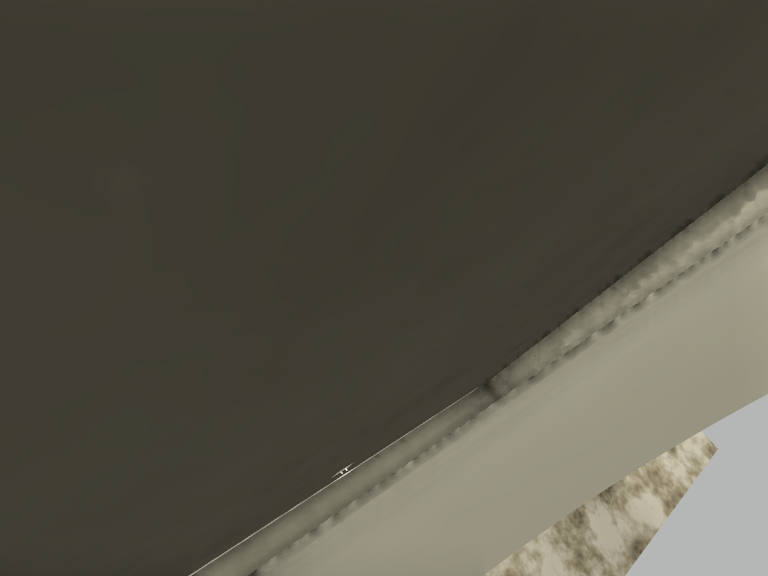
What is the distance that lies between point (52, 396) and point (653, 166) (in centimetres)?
51.2

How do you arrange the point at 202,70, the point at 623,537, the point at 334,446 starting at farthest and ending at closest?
the point at 623,537 → the point at 334,446 → the point at 202,70

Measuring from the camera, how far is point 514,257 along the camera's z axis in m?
0.440

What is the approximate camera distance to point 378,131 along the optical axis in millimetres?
163

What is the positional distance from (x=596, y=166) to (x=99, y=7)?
341 millimetres

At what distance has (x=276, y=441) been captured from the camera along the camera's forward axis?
50.9cm

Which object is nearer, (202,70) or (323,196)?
(202,70)

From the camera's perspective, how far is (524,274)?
1.770 feet

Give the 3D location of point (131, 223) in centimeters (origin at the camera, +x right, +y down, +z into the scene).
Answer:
(-7.2, -1.8, 13.2)

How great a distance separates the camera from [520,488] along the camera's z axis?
0.087ft

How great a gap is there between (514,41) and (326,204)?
0.294ft

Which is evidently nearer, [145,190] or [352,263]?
[145,190]

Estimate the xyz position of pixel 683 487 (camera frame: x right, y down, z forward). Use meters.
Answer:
(1.557, 1.037, 2.420)

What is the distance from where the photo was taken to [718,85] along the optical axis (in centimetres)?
35.8

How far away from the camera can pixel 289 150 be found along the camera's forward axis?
0.476 feet

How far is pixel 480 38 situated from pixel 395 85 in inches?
1.32

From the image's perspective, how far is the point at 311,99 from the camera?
0.133 metres

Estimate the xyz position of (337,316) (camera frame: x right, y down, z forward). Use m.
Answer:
(-0.029, 0.018, 0.294)

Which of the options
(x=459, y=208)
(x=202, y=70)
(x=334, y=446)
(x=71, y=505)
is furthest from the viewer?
(x=334, y=446)

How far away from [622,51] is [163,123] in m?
0.210

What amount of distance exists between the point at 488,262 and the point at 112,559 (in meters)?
0.530

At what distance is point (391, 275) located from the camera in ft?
0.947

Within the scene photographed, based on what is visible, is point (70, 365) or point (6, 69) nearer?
point (6, 69)
